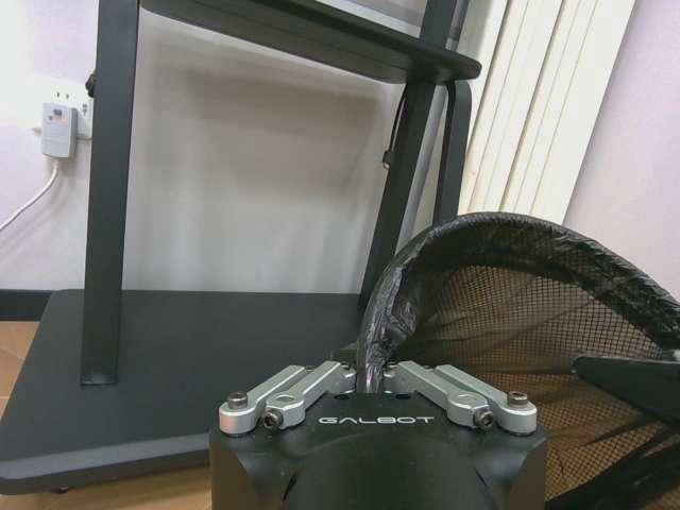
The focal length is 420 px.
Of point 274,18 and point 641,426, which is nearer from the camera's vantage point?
point 641,426

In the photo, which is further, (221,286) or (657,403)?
(221,286)

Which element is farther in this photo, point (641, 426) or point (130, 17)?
point (130, 17)

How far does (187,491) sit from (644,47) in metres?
1.192

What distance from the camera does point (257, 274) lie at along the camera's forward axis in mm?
915

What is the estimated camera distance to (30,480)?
0.392 meters

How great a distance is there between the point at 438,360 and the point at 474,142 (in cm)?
68.8

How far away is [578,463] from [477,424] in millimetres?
185

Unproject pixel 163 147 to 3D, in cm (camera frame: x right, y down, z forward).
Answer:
(-32.6, -21.0, 76.1)

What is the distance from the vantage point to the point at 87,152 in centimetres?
71.1

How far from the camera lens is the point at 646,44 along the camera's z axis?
894 millimetres

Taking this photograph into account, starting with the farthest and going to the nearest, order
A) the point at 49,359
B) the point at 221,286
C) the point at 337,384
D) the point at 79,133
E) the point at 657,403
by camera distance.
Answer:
the point at 221,286 > the point at 79,133 > the point at 49,359 > the point at 657,403 > the point at 337,384

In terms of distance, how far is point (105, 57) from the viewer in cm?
46.8

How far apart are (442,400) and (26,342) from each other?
802 mm

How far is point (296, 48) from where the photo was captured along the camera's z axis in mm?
700

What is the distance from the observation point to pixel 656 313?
0.841 feet

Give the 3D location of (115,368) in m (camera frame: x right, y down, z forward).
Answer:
(-0.284, 0.134, 0.522)

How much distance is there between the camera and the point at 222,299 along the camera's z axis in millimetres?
824

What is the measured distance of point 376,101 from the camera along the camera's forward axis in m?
0.890

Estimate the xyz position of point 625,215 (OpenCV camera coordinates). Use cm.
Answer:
(63.6, -10.4, 92.5)

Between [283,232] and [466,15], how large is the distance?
589 millimetres

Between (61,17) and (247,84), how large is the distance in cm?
29.6

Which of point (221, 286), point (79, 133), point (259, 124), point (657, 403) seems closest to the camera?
point (657, 403)
